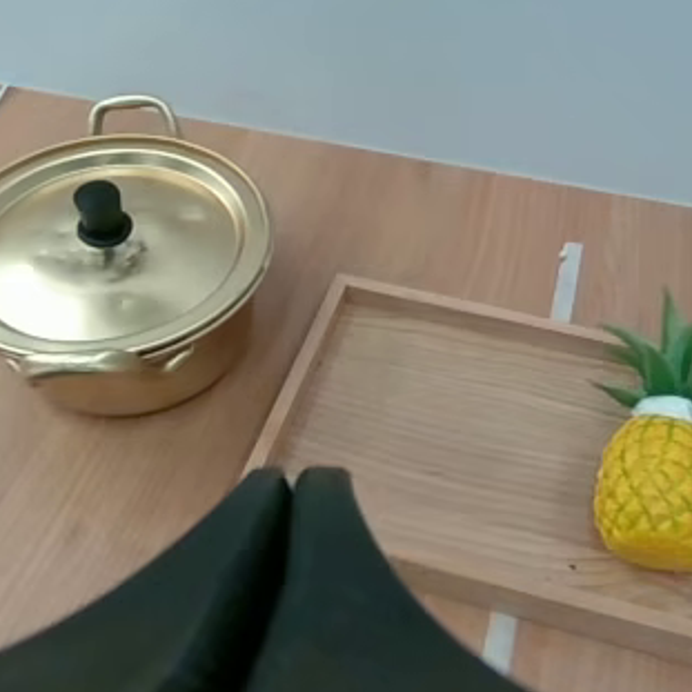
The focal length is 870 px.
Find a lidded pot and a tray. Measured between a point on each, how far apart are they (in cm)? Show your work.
Lidded pot: pixel (105, 285), depth: about 42.6 cm
Tray: pixel (448, 430), depth: about 44.7 cm
Difference in the image plane: about 18.5 cm
Depth difference = 44.7 - 42.6 = 2.1 cm
Straight-line distance = sqrt(difference in the image plane^2 + depth difference^2) = sqrt(18.5^2 + 2.1^2) = 18.6 cm
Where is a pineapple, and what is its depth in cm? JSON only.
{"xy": [668, 492], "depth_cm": 36.0}
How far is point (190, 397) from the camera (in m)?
0.46
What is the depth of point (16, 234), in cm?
45.3
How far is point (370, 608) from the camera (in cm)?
7.8
